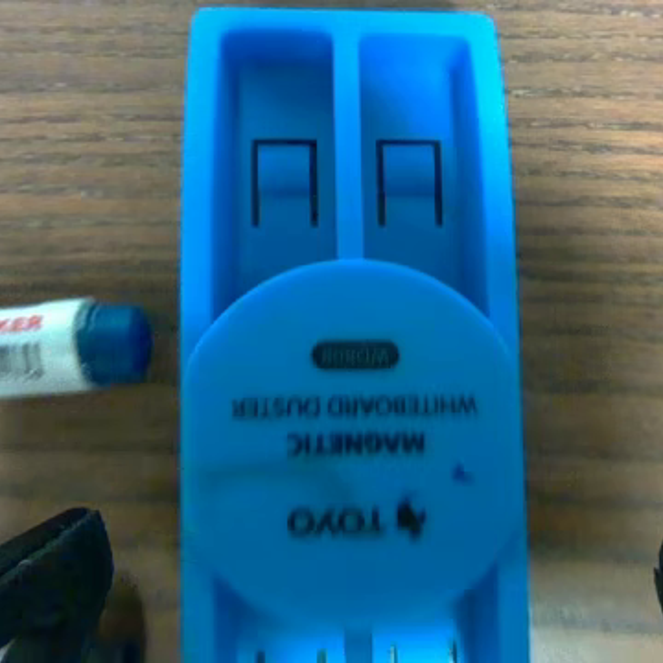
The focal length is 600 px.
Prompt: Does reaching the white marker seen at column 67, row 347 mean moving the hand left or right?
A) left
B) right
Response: A

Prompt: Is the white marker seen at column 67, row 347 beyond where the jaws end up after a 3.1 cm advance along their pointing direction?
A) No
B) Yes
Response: A

